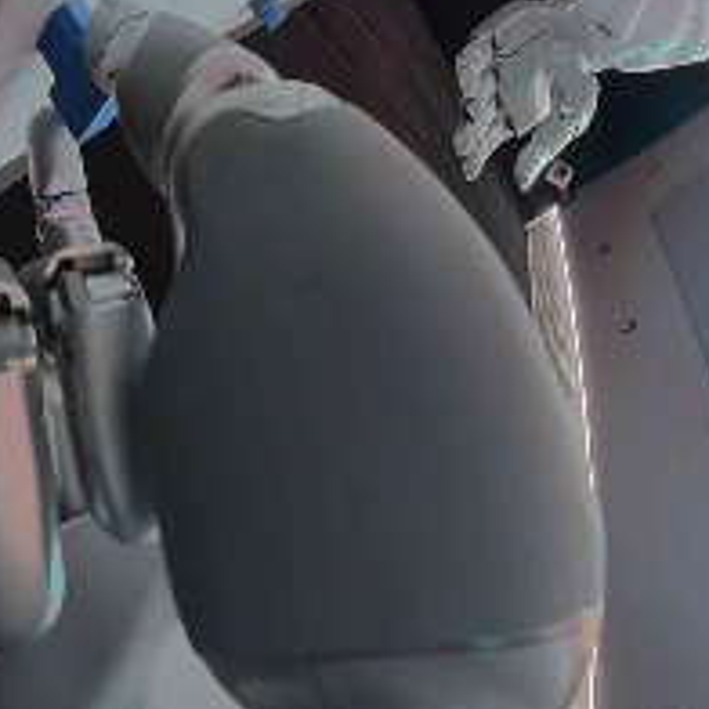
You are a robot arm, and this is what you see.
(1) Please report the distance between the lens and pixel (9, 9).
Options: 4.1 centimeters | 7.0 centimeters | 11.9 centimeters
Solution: 7.0 centimeters
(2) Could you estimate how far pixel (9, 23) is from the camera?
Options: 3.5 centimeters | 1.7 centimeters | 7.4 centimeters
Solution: 7.4 centimeters
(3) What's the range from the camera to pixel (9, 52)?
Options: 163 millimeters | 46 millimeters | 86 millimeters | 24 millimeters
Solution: 86 millimeters
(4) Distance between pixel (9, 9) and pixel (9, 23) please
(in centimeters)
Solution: 0.5 centimeters.
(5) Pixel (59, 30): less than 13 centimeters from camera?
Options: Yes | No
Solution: Yes
